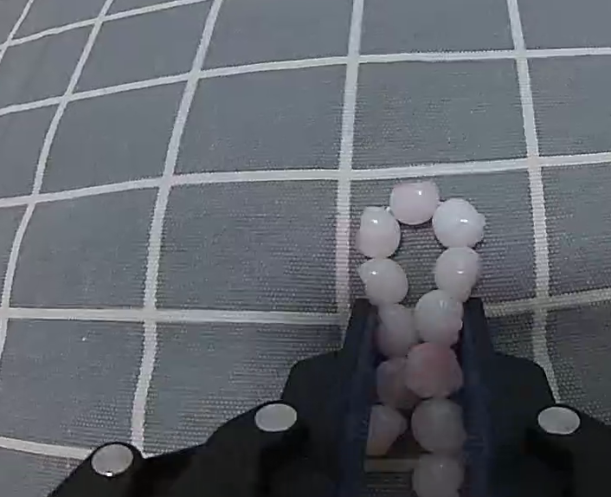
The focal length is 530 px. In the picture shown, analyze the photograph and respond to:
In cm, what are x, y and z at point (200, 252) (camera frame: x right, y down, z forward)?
(-2.7, 0.1, 13.4)

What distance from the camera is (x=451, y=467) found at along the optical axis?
0.338 ft

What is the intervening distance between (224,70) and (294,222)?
5.7cm

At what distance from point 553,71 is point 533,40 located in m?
0.013

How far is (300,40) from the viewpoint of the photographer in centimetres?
15.5

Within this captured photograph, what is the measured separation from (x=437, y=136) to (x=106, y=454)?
107mm

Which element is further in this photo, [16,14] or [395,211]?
[16,14]

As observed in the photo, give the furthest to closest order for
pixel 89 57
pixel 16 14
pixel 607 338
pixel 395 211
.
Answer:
pixel 16 14 → pixel 89 57 → pixel 395 211 → pixel 607 338

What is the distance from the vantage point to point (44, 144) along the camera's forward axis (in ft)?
0.523

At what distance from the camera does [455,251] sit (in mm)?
117

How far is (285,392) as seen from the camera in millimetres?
92

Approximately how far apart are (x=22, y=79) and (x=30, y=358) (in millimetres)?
105

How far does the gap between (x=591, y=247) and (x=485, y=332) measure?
1.51 inches

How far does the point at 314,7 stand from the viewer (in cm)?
16.0

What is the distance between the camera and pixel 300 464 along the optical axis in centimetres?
7.6

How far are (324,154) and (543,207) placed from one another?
58mm

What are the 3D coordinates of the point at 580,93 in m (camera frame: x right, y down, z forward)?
(0.075, -0.043, 0.130)

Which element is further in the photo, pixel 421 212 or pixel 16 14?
pixel 16 14

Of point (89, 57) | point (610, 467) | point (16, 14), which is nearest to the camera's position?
point (610, 467)

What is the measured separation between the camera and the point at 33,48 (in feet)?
0.596

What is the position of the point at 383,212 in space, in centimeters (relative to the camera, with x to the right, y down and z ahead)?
(1.9, -0.9, 12.6)

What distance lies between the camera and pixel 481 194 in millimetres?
125
